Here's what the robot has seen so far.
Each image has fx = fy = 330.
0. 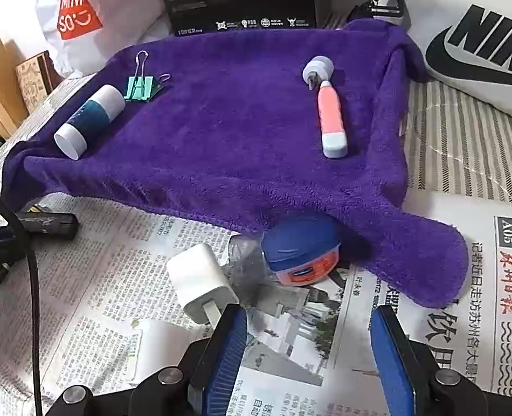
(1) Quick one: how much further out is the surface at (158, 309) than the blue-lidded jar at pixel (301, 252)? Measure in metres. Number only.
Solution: 0.034
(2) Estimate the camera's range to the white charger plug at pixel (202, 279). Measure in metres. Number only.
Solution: 0.153
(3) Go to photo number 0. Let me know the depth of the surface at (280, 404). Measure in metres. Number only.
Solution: 0.131
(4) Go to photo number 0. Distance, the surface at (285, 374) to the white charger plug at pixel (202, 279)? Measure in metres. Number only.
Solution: 0.059
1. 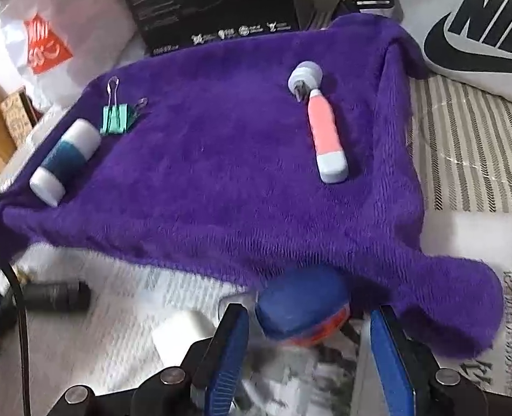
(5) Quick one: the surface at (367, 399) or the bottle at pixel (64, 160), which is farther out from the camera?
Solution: bottle at pixel (64, 160)
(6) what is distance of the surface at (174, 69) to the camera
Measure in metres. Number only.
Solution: 0.313
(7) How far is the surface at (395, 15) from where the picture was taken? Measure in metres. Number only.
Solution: 0.208
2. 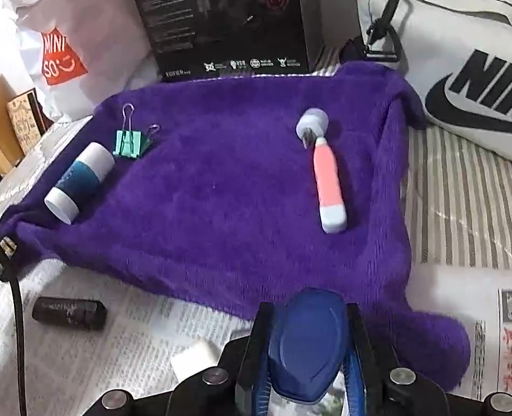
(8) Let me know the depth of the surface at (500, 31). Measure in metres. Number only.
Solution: 0.157
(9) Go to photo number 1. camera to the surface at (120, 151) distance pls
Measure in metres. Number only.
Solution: 0.279
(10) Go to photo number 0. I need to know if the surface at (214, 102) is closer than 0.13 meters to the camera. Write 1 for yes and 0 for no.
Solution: 0
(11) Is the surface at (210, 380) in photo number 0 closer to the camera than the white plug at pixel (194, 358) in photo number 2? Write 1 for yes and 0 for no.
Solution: 1
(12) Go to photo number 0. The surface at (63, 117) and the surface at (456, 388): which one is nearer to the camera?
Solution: surface at (456, 388)
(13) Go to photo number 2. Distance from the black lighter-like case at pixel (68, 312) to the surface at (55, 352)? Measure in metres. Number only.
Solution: 0.035
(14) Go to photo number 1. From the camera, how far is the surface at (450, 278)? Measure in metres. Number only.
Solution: 0.100
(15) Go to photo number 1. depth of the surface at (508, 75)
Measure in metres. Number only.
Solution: 0.166
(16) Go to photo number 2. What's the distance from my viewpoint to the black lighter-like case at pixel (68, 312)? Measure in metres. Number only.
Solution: 0.207
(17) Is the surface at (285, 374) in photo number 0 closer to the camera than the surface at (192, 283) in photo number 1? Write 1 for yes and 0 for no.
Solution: 1
